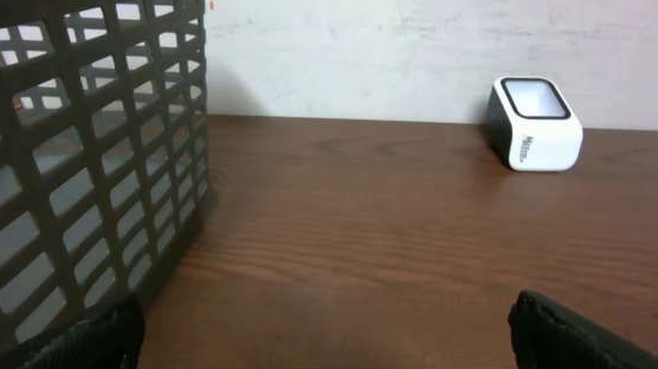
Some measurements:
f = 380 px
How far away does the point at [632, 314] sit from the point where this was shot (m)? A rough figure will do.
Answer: 0.30 m.
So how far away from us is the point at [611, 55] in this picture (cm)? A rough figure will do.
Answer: 54 cm.
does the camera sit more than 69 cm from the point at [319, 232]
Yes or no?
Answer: No.
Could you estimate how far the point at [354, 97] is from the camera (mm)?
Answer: 582 mm.
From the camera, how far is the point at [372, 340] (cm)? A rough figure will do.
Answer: 28 cm.
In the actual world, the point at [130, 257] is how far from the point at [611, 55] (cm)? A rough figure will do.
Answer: 65 cm.
